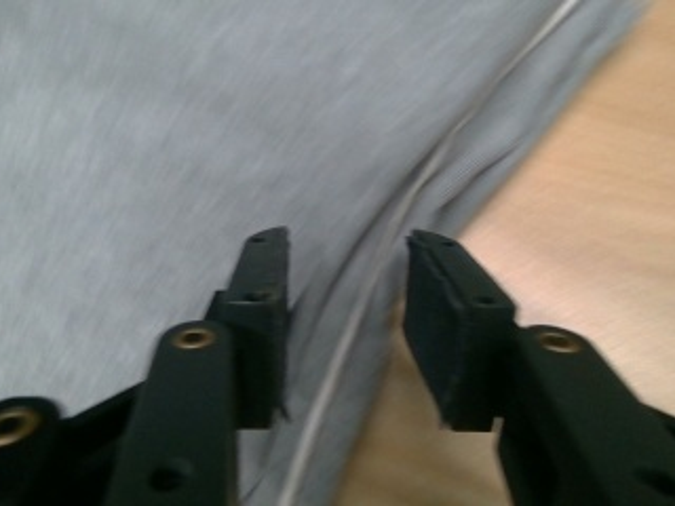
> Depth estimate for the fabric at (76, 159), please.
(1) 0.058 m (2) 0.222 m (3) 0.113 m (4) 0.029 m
3
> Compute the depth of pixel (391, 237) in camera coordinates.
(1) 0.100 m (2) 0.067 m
1
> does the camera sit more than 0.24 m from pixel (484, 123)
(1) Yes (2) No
2
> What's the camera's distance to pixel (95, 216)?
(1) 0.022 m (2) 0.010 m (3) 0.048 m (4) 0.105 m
4
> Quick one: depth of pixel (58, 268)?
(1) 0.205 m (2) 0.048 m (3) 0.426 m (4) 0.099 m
4
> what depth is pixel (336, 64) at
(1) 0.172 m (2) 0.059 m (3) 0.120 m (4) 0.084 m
3
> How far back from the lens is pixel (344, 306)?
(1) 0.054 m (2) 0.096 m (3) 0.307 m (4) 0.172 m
2
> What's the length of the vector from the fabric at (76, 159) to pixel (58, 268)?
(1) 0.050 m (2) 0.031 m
2
